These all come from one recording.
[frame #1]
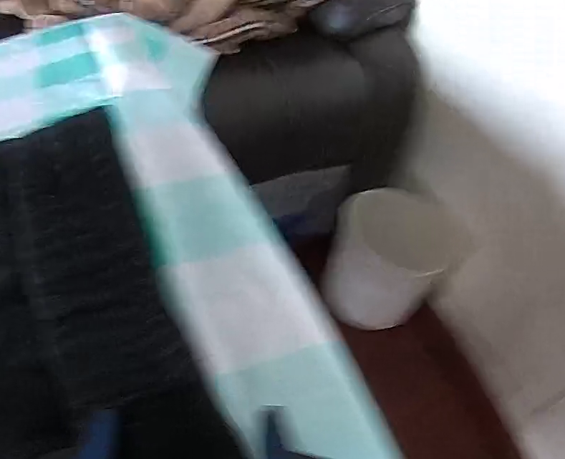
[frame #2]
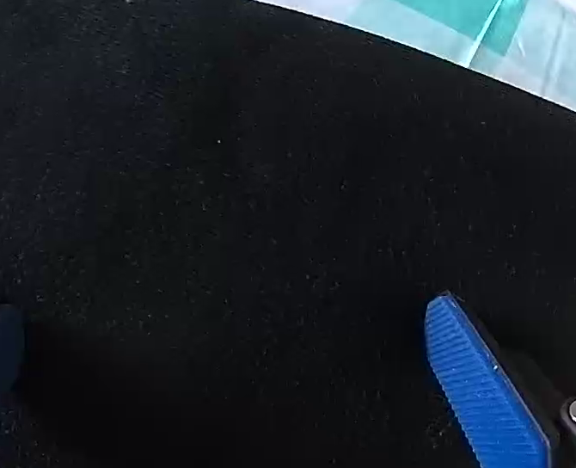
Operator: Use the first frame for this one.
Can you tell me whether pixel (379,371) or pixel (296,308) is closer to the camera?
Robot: pixel (296,308)
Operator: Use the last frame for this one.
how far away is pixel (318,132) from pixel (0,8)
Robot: about 4.6in
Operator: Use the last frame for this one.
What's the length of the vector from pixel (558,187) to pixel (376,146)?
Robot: about 2.2in
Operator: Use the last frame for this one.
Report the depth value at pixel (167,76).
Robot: about 5.7in
